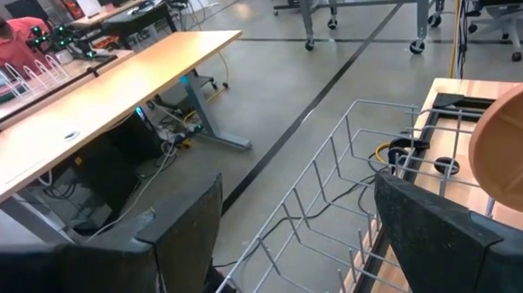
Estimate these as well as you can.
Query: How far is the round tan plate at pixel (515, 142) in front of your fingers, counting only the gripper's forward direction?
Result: Looks like 0.228 m.
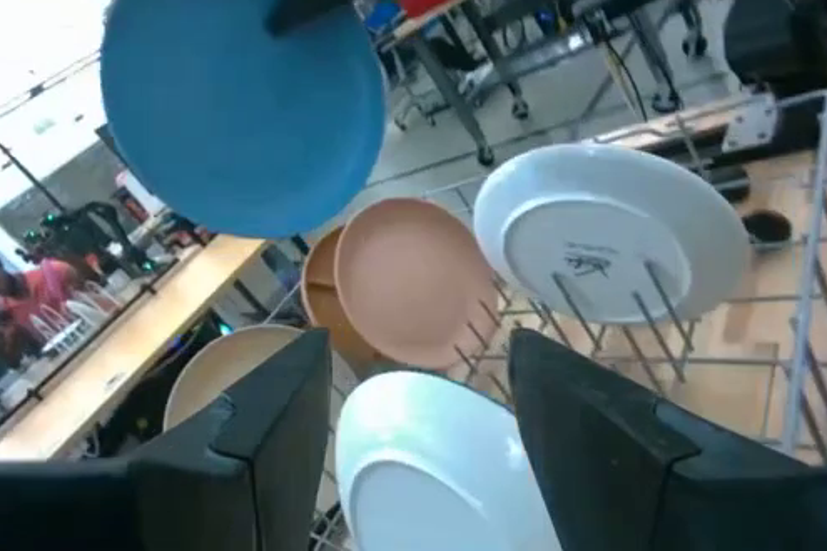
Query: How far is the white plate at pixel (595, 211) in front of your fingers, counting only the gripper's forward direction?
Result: Looks like 0.269 m.
